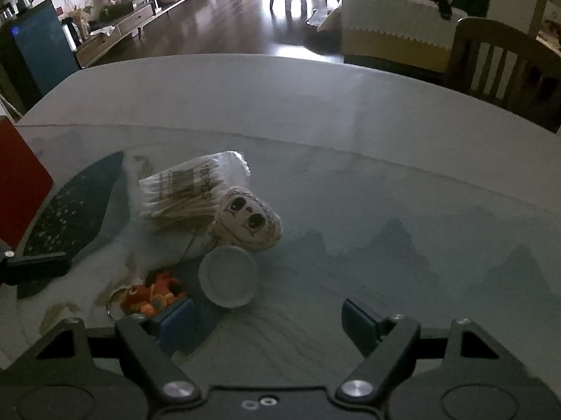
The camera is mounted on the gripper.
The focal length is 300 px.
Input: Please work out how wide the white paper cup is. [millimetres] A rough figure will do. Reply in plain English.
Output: From the image, the width of the white paper cup is estimated at 38 millimetres.
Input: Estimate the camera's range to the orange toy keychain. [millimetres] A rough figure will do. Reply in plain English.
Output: Measured from the camera, the orange toy keychain is 194 millimetres away.
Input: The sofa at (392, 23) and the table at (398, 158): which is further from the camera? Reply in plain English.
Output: Looking at the sofa and the table, the one further back is the sofa.
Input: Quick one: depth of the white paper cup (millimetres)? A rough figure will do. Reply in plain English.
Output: The picture puts the white paper cup at a depth of 191 millimetres.
